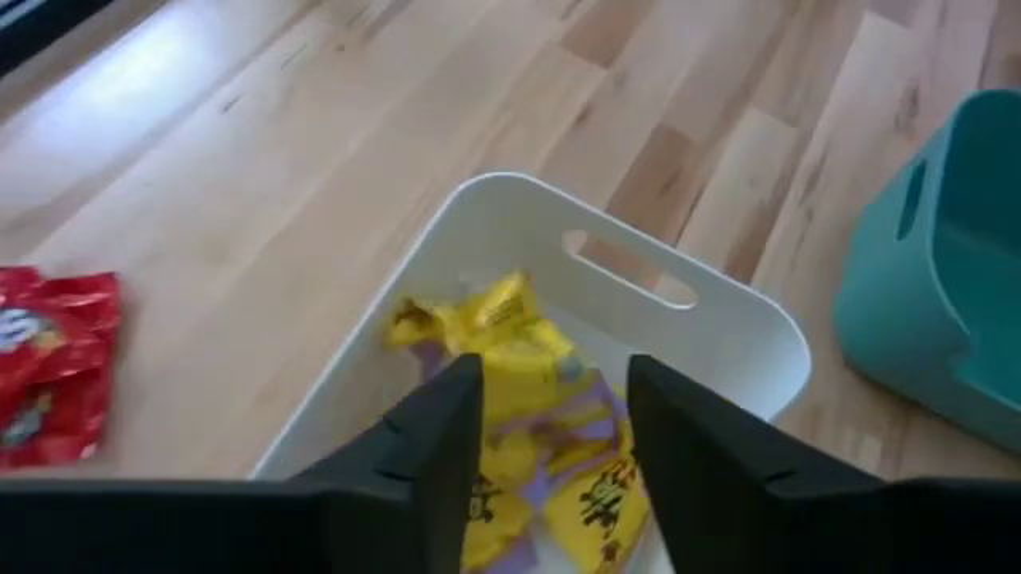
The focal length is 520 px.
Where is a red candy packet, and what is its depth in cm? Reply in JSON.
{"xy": [58, 311], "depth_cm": 21.6}
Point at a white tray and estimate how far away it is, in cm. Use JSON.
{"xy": [728, 340], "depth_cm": 20.4}
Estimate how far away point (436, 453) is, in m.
0.065
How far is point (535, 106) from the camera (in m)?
0.312
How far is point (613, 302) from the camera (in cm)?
22.7
